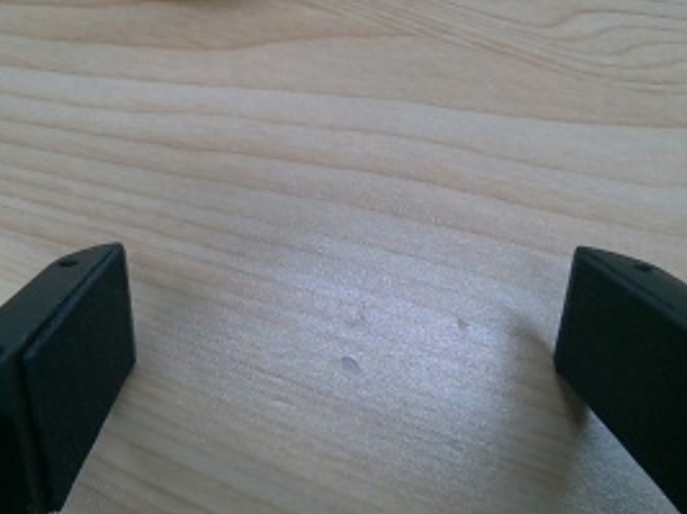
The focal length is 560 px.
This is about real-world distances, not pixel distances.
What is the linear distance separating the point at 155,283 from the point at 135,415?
0.083ft

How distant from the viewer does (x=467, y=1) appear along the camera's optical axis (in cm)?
15.0

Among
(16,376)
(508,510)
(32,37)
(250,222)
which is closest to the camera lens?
(16,376)

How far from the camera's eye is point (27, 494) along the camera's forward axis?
0.201ft

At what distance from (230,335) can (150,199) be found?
0.04 metres

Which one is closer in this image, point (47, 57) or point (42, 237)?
point (42, 237)

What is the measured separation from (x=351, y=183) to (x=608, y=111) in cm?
6.4

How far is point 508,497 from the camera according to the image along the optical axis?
93mm

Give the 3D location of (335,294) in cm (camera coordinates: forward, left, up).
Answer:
(10.8, 0.2, -0.7)

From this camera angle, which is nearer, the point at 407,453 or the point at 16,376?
the point at 16,376

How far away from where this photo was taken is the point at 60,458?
6.6 centimetres

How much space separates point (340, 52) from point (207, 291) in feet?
0.23

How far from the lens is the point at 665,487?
7.2 centimetres

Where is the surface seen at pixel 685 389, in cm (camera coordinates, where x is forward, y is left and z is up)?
(6.8, -4.0, -1.6)

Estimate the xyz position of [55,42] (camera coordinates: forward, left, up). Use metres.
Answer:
(0.134, 0.072, 0.054)

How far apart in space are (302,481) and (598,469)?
5.0 cm

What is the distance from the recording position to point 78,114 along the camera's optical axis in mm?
124

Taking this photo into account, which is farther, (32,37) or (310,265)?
(32,37)

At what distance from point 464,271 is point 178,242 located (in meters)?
0.06

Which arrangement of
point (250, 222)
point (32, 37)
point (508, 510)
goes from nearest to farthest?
point (508, 510) < point (250, 222) < point (32, 37)

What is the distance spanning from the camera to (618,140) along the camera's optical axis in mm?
131

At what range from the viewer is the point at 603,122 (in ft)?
0.44

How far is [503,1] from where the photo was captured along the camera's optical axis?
15.1cm
